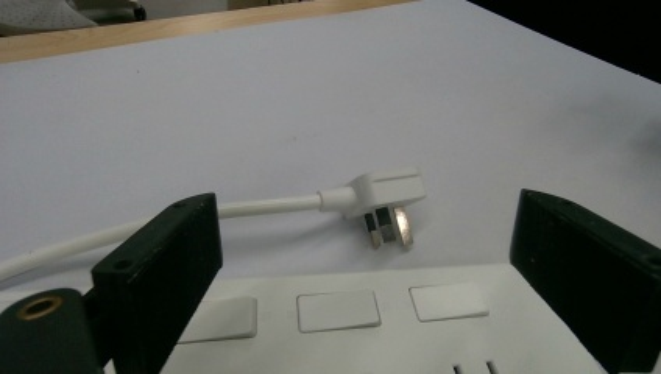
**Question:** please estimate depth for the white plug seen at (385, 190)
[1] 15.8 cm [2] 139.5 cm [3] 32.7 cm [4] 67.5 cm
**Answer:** [1]

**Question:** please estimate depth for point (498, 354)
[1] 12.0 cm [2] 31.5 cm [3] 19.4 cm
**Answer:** [1]

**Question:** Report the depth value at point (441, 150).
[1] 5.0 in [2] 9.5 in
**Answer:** [2]

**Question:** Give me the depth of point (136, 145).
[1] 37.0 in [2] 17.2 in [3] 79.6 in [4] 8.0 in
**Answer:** [4]

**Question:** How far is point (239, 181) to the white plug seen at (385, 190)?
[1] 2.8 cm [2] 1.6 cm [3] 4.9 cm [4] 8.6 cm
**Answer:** [4]

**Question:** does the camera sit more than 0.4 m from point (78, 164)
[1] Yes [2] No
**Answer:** [2]

